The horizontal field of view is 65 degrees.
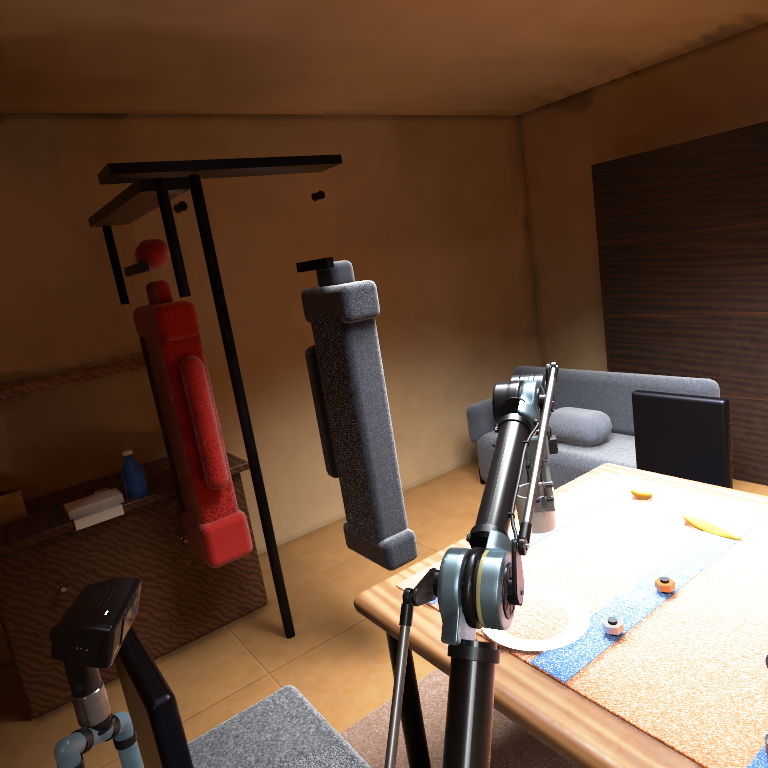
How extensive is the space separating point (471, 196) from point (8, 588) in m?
3.896

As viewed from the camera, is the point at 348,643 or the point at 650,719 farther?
the point at 348,643

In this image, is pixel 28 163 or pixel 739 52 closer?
pixel 28 163

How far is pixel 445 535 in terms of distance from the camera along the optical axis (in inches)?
146.35

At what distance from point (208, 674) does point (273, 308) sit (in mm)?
2086

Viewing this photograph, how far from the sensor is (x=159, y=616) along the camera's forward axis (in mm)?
2904

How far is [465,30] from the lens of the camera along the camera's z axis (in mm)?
2763

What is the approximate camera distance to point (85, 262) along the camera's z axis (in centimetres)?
314.2

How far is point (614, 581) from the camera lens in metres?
1.649

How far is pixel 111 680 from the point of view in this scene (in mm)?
2799

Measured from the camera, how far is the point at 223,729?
1.759 meters

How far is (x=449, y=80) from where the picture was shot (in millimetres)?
3552

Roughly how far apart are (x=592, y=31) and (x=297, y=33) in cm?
157.8

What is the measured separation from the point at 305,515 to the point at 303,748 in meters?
2.417

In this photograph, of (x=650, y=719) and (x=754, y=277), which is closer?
(x=650, y=719)

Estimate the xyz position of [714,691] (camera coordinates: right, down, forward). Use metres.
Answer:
(0.674, 0.627, 1.222)

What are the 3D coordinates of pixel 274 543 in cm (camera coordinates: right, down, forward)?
(-51.7, 75.3, 282.9)

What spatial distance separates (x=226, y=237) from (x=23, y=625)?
2.238 m

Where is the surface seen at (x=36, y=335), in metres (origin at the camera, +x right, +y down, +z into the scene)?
(-1.762, -0.246, 3.039)

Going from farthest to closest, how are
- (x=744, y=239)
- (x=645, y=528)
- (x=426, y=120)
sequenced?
(x=426, y=120)
(x=744, y=239)
(x=645, y=528)

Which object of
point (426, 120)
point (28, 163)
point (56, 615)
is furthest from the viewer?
point (426, 120)

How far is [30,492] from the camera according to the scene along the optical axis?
307.8 cm

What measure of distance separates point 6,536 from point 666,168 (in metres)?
4.080
